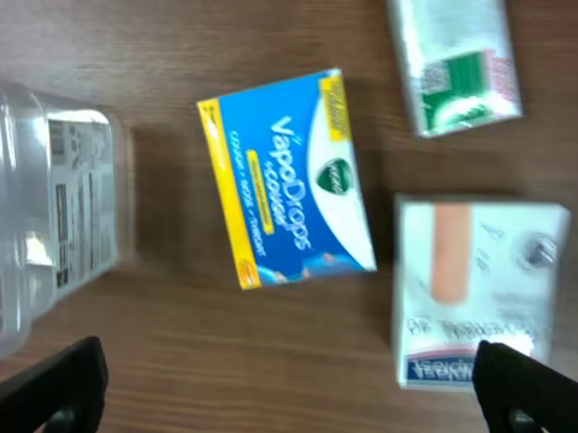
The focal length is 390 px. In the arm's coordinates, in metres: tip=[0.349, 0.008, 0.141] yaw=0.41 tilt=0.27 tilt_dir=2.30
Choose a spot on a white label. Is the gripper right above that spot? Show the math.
White label: at (82, 194)
Spot straight below the gripper: (320, 238)
Offset right in the image ≈ -0.131 m
Offset up in the image ≈ 0.025 m
Image right, in the arm's axes = (cos(yaw), sin(yaw)) = (cos(0.41), sin(0.41)) = (0.917, 0.399)
Image up, in the arm's axes = (-sin(yaw), cos(yaw)) = (-0.399, 0.917)
Move = offset right × image right + offset up × image up = -0.131 × (0.917, 0.399) + 0.025 × (-0.399, 0.917) = (-0.130, -0.029) m
New position = tip + move = (0.349, 0.008) + (-0.130, -0.029) = (0.219, -0.021) m
Distance to move = √((-0.130)² + (-0.029)²) = 0.133 m
Lined up (within 0.02 m)? 0.133 ≥ 0.02, so no
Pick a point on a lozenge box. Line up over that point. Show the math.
Lozenge box: at (277, 132)
Spot straight below the gripper: (320, 238)
Offset right in the image ≈ -0.024 m
Offset up in the image ≈ 0.058 m
Image right, in the arm's axes = (cos(yaw), sin(yaw)) = (cos(0.41), sin(0.41)) = (0.917, 0.399)
Image up, in the arm's axes = (-sin(yaw), cos(yaw)) = (-0.399, 0.917)
Move = offset right × image right + offset up × image up = -0.024 × (0.917, 0.399) + 0.058 × (-0.399, 0.917) = (-0.045, 0.044) m
New position = tip + move = (0.349, 0.008) + (-0.045, 0.044) = (0.304, 0.052) m
Distance to move = √((-0.045)² + 0.044²) = 0.063 m
Already lined up (within 0.02 m)? 0.063 ≥ 0.02, so no
